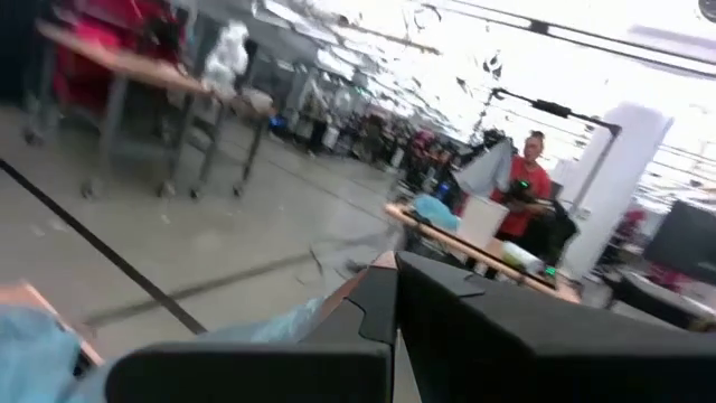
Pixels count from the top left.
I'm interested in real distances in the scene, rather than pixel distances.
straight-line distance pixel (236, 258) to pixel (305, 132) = 3.8 meters
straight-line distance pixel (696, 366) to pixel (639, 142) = 4.2 meters
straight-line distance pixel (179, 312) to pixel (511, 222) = 2.3 meters
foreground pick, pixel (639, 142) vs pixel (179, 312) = pixel (179, 312)
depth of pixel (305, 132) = 6.1 meters
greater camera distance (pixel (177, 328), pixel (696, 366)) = pixel (177, 328)
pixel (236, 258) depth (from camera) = 2.6 meters
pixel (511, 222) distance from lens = 2.7 meters
